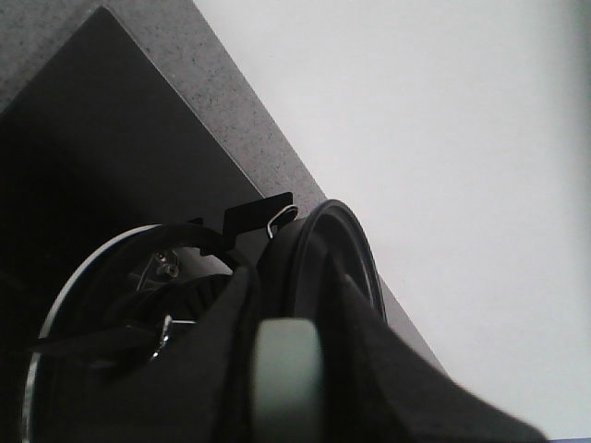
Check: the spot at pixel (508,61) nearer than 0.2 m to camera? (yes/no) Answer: no
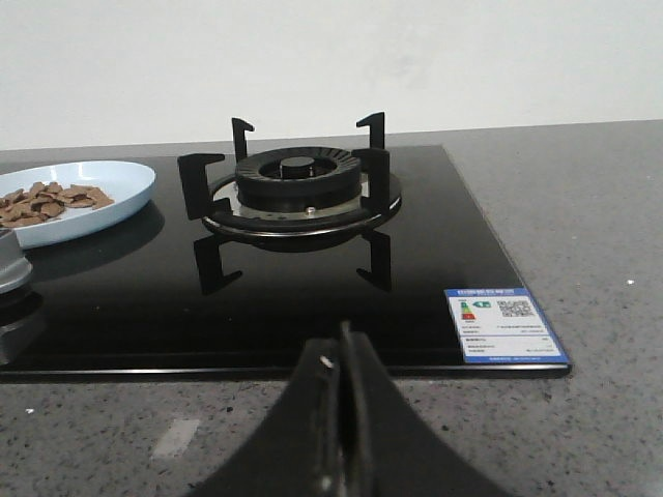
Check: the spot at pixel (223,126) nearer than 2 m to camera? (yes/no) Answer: yes
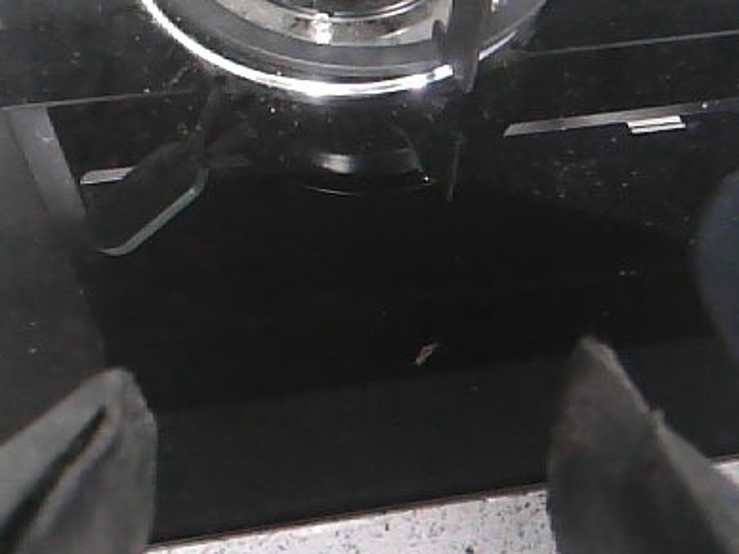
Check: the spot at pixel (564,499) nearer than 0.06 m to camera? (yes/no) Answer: no
